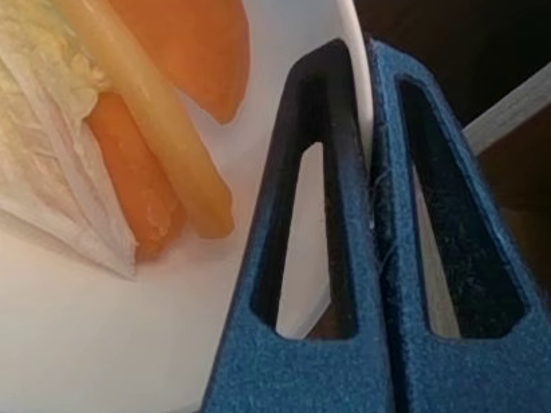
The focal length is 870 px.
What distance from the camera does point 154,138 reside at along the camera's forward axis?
163mm

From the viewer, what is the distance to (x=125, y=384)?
0.534 ft

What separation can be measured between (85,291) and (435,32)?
492mm

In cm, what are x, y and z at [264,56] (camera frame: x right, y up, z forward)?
(-0.2, 2.7, 15.4)

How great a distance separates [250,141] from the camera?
0.530ft

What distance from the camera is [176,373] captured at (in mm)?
160

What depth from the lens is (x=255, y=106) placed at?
6.25 inches

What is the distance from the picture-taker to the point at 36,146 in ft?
0.571

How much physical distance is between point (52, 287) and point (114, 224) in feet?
0.059

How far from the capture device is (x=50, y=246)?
18.1cm

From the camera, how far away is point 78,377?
0.545 feet

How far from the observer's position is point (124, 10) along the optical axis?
0.164 meters

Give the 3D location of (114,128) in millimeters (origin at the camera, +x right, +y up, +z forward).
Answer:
(-32, 16, 172)

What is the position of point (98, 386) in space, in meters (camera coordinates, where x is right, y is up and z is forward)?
(-0.033, -0.033, 0.164)
